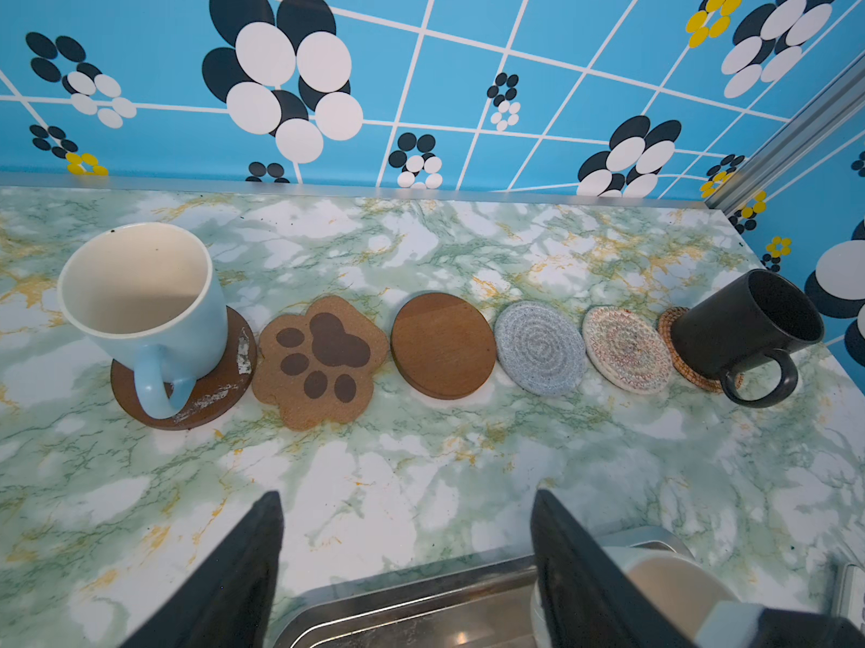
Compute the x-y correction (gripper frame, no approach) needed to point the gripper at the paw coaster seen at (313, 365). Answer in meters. Left: 0.08 meters, down: 0.11 meters.
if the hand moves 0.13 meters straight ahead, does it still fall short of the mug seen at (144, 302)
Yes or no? Yes.
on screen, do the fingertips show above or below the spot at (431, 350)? Below.
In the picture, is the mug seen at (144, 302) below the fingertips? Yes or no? No.
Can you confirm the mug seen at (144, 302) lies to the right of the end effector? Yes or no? No.
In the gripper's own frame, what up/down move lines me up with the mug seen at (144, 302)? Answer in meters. Down: 0.04 meters.
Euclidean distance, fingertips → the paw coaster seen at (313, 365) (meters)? Around 0.26 meters.
